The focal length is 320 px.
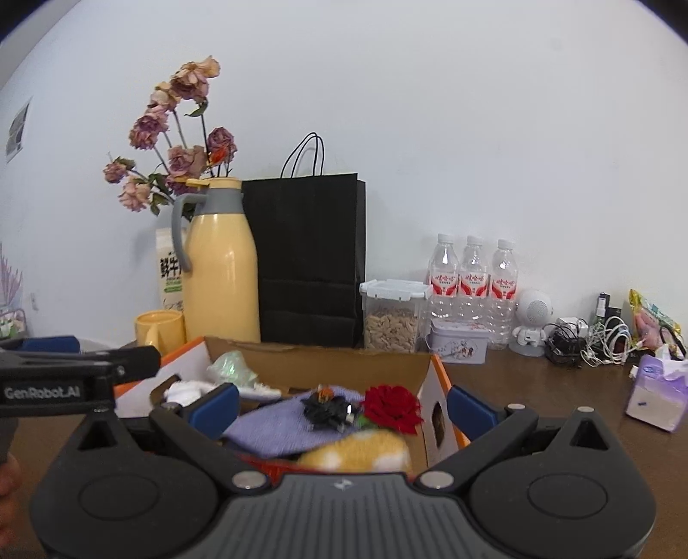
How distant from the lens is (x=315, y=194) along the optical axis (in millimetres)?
565

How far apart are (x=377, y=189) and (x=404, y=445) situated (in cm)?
54.3

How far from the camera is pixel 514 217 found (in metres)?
0.592

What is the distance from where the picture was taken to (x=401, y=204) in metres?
0.640

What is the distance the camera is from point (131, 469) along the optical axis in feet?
0.165

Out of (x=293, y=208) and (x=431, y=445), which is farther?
(x=293, y=208)

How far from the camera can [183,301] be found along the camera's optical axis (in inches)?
20.24

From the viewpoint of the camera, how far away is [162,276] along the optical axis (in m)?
0.582

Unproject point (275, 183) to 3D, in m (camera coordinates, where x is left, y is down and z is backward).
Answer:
(0.136, -0.250, -0.586)

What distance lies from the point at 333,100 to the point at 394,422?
26.50 inches

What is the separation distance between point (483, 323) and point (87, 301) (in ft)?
4.217

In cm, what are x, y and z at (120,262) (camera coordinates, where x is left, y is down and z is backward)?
(72.0, -15.6, -83.5)

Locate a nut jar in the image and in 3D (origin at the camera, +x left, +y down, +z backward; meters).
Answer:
(394, 314), at (-0.086, 0.007, -0.559)

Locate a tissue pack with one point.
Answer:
(656, 387)

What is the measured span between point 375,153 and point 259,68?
0.395 meters

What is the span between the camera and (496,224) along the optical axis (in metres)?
0.605

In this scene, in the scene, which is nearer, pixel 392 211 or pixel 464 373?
pixel 464 373

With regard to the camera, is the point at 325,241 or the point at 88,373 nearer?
the point at 88,373

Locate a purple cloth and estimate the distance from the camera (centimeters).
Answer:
(280,419), 27.2 centimeters

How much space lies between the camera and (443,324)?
569 mm
